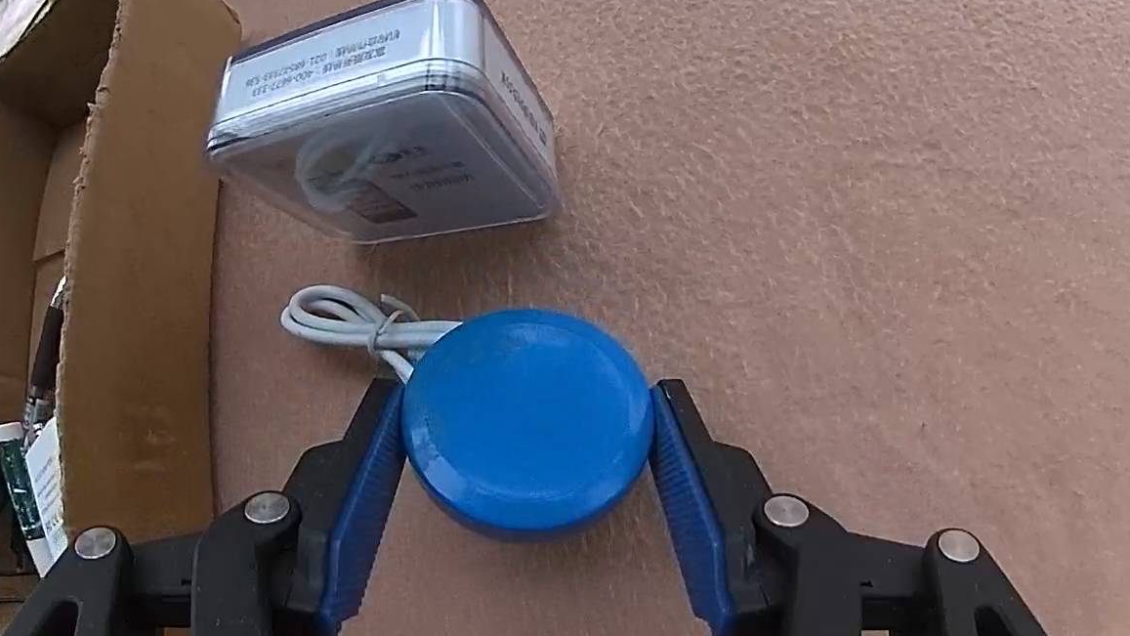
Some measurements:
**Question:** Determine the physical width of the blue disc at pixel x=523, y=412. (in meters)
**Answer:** Maybe 0.047 m.

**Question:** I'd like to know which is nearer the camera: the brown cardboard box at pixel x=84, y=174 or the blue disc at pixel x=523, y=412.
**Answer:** Closer: the blue disc

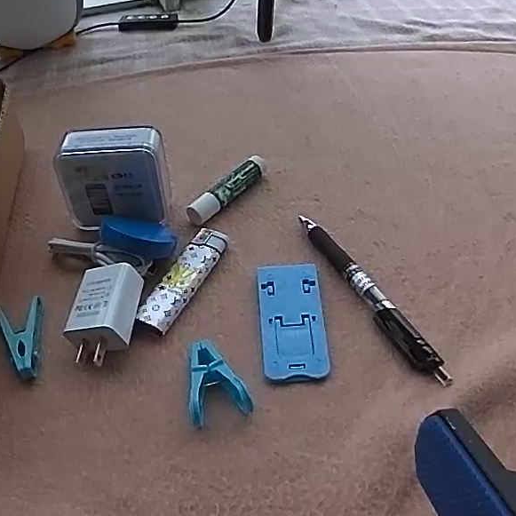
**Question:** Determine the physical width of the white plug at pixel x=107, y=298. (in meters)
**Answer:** Maybe 0.038 m.

